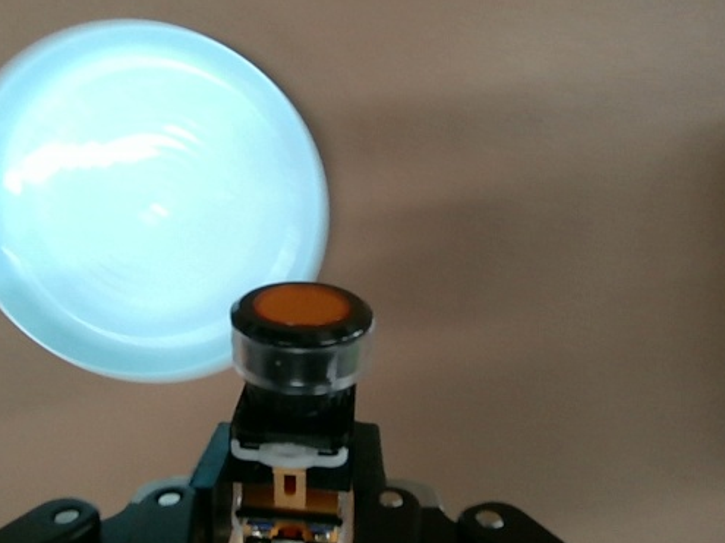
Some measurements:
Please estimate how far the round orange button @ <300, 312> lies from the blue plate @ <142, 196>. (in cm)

19.9 cm.

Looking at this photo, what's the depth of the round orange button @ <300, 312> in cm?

13.5 cm.

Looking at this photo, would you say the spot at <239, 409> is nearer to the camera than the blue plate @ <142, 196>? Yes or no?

Yes.

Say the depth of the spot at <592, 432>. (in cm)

38.3 cm.

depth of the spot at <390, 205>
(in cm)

32.7 cm.

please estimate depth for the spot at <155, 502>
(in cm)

11.6 cm.

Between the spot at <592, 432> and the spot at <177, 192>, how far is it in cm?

30.3 cm.

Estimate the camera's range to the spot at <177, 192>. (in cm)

30.0 cm.

